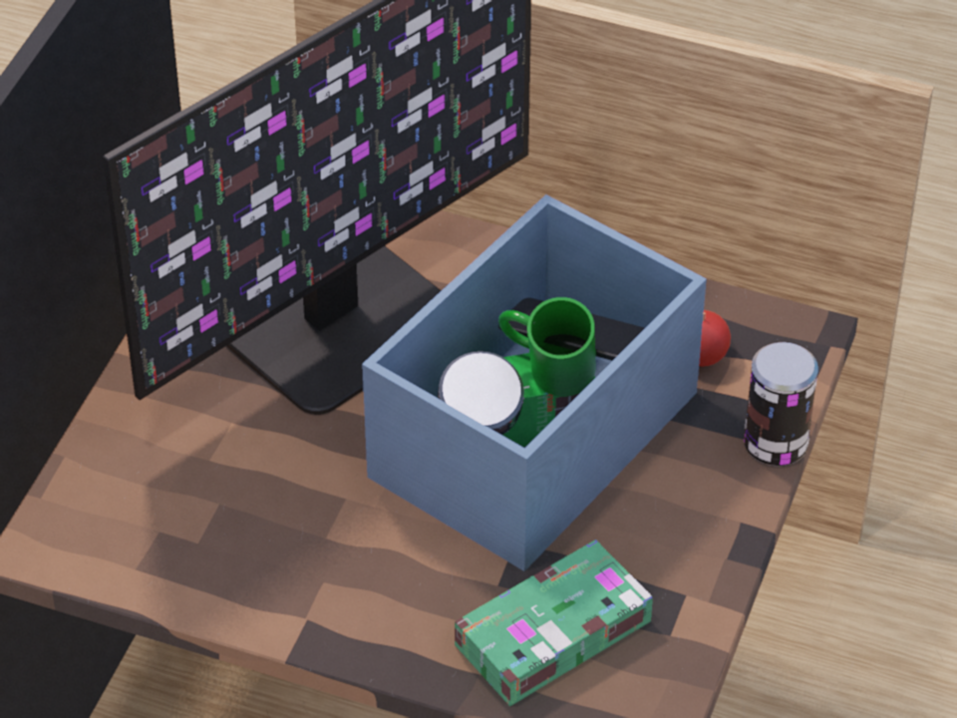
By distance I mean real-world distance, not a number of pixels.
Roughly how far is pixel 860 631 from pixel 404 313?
839 millimetres

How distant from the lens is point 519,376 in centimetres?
279.2

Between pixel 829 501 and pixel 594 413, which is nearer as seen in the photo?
pixel 594 413

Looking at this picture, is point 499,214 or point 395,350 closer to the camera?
point 395,350

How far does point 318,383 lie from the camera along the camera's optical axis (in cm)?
292.6

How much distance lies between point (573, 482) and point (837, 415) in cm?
74.7

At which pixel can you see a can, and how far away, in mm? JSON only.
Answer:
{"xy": [780, 404], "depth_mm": 2789}

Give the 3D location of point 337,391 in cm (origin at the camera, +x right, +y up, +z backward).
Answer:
(-14.7, -3.4, -291.9)

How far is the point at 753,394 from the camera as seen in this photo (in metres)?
2.808

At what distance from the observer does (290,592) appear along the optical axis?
9.026ft

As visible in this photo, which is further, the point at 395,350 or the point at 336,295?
the point at 336,295

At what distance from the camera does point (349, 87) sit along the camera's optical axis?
2757mm

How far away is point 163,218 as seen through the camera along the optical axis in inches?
105.11

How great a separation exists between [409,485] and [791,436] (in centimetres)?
38.8

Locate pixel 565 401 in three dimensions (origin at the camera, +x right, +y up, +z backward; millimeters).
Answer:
(88, -43, -2839)

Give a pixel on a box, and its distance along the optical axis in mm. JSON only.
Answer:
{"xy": [552, 622], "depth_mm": 2677}

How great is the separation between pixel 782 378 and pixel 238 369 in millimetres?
580

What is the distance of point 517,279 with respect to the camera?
2.906m

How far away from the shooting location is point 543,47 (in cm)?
317.0
